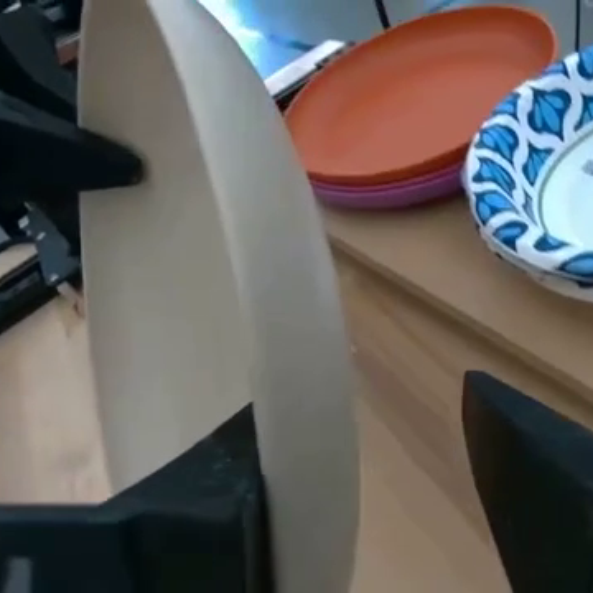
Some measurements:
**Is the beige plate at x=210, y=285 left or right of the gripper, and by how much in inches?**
left 2.2

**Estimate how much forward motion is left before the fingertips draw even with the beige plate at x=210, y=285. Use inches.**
3.0

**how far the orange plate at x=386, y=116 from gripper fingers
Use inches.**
13.0

